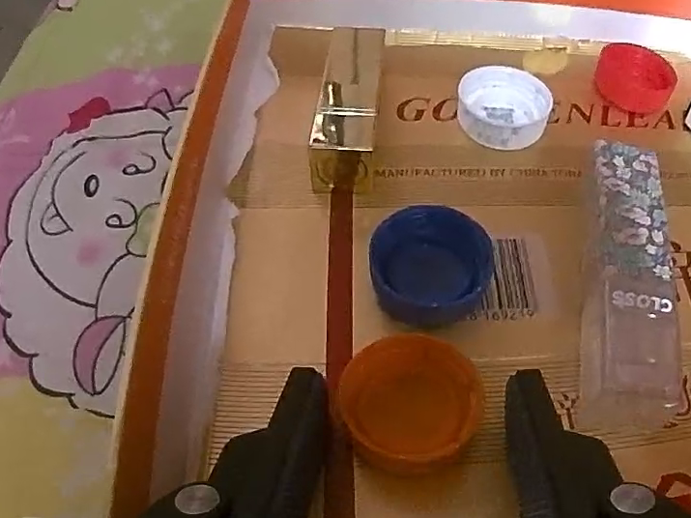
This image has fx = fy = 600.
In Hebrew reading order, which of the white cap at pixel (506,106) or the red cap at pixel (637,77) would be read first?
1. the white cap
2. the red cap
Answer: 2
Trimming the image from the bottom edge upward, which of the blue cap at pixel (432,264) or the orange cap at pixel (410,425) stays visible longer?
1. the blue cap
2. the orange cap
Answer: 1
